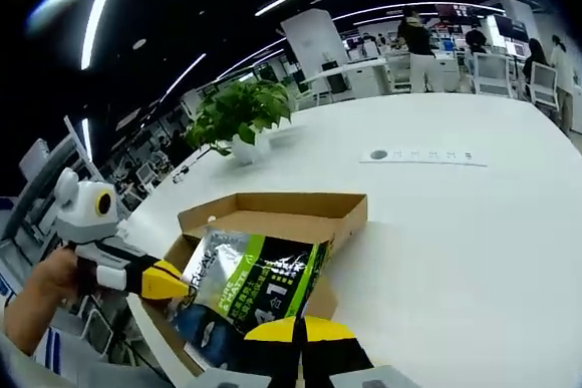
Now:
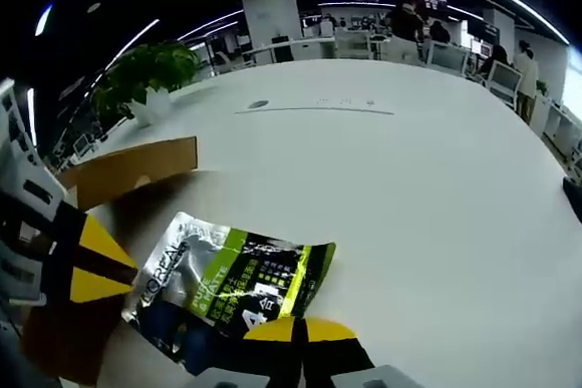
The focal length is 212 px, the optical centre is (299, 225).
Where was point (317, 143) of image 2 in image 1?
[449, 199]
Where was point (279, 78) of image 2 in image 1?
[375, 122]
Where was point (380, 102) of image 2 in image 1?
[473, 153]
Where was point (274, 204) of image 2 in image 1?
[440, 249]
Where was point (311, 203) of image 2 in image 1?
[461, 247]
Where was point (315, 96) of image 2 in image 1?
[423, 147]
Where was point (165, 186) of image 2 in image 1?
hidden
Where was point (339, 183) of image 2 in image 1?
[473, 232]
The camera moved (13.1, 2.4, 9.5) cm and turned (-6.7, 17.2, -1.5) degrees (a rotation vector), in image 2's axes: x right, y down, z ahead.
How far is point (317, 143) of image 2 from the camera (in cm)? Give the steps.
Match in image 1: (449, 199)
Lens distortion: too large to triangulate
Depth ≈ 23.9 cm
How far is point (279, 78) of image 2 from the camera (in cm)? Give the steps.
Match in image 1: (375, 122)
Lens distortion: too large to triangulate
Depth ≈ 50.0 cm
